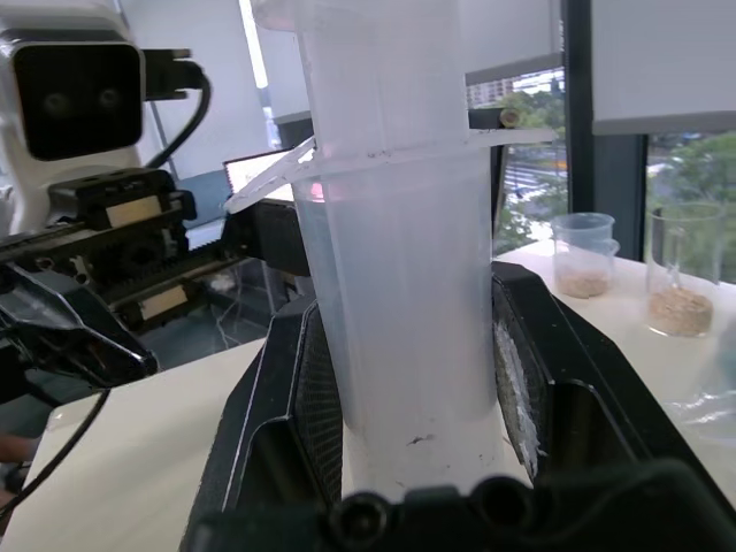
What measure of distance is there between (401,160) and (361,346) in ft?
0.11

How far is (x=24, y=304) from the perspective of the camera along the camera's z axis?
125 millimetres

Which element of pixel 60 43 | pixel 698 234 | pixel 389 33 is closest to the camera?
pixel 389 33

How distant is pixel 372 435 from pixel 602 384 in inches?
1.67

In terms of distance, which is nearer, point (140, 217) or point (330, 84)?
point (330, 84)

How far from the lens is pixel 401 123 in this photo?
2.77 inches

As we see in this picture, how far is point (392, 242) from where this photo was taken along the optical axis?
0.07 metres

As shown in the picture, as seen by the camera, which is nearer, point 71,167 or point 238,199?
point 238,199

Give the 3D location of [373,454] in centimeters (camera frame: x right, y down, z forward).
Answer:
(0.2, 3.5, 8.8)

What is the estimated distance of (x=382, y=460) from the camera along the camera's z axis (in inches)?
3.46

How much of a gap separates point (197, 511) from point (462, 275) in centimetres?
5.3

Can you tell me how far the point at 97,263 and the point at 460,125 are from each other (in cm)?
13.0

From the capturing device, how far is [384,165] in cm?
7.1

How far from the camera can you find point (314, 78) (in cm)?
7.1

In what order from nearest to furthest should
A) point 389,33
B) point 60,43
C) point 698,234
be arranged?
point 389,33
point 60,43
point 698,234

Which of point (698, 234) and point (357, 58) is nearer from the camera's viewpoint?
point (357, 58)

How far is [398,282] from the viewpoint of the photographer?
2.97 inches

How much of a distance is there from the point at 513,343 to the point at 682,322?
510mm

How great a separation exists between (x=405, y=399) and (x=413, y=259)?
0.090ft

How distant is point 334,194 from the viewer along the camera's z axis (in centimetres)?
7.3

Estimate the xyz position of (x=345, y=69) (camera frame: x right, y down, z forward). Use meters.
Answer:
(-0.002, -0.032, 0.070)

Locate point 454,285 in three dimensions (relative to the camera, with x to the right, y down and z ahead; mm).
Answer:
(16, 2, 77)

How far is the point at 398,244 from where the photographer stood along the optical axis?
0.241ft
